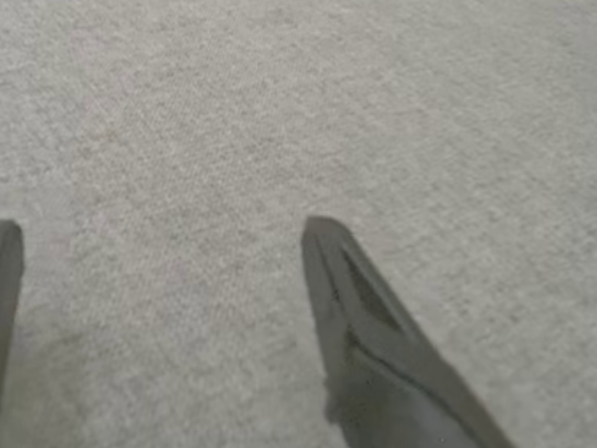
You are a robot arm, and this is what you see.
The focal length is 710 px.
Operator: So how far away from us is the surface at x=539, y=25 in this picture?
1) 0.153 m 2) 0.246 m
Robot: 2
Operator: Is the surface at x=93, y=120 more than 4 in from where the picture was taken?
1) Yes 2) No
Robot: 1
